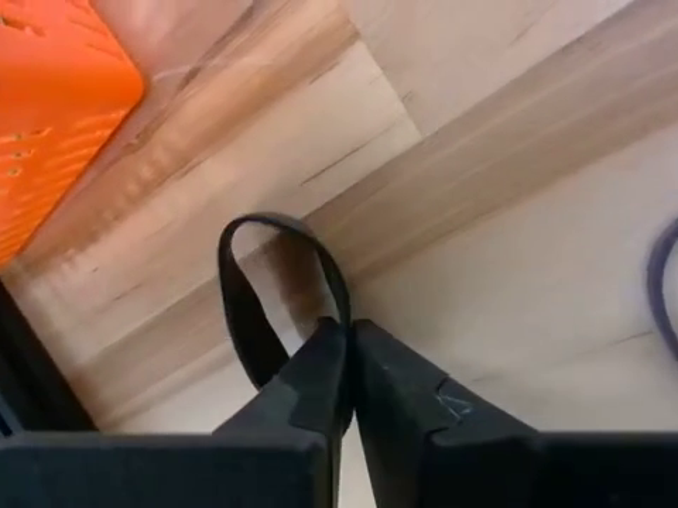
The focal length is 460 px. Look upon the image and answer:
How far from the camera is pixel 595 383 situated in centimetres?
10.3

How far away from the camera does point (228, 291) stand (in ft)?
0.395

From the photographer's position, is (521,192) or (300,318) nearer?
(521,192)

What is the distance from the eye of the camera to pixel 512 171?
0.097m

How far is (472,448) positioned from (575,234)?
65mm

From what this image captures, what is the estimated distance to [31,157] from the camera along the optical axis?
0.312 feet

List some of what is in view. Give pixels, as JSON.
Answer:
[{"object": "black rubber band", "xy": [260, 289]}]

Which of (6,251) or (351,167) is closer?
(351,167)

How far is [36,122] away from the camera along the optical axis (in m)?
0.086

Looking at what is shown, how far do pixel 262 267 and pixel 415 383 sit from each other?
60mm

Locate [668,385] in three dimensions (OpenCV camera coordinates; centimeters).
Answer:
(6.8, 2.7, 9.9)

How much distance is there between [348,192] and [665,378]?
0.254 ft

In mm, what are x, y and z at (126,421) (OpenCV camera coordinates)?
(-74, 58, 153)

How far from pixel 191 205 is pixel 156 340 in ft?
0.154

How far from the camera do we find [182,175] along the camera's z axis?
121 mm

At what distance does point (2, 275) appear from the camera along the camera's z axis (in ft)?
0.501

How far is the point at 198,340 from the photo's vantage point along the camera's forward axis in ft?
0.438

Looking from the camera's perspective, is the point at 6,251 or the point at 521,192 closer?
the point at 521,192
